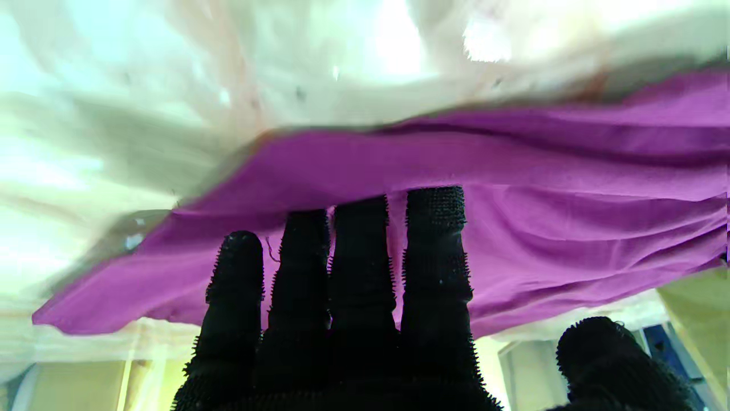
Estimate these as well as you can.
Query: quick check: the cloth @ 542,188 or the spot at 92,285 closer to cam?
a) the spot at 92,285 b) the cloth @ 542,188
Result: b) the cloth @ 542,188
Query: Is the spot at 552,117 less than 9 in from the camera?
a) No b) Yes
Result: b) Yes
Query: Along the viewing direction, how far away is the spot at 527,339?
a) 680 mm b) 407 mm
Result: a) 680 mm
